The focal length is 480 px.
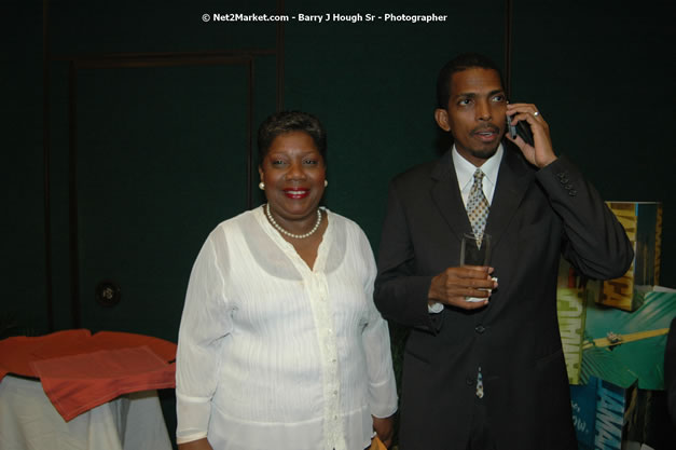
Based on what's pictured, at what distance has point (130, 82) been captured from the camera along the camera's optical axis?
10.7 feet

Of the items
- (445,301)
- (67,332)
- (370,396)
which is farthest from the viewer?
(67,332)

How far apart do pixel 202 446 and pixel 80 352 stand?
109 cm

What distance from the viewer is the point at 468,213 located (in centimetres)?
159

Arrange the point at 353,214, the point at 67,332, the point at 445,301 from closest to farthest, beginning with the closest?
the point at 445,301, the point at 67,332, the point at 353,214

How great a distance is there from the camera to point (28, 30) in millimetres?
3330

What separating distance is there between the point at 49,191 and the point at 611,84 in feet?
12.4

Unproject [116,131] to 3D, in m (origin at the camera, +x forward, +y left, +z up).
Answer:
(3.28, 1.51, 0.64)

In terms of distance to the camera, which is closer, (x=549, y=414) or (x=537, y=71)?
(x=549, y=414)

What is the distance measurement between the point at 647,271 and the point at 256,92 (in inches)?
96.8

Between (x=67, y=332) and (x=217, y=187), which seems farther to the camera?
(x=217, y=187)

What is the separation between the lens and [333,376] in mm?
1562

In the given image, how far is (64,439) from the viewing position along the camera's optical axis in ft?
6.76

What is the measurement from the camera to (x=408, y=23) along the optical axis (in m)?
3.06

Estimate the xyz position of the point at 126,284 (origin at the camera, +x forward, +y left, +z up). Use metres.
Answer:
(3.32, 1.46, -0.41)

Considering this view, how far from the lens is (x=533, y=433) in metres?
1.47

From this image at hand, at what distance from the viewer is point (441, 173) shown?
1662 millimetres

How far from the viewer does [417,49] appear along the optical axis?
3070mm

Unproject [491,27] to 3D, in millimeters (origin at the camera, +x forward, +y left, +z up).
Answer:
(3010, -957, 1233)

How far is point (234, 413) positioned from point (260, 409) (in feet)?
0.33

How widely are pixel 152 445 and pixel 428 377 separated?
1.53m

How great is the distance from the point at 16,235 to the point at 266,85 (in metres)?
2.07

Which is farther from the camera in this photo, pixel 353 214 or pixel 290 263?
pixel 353 214
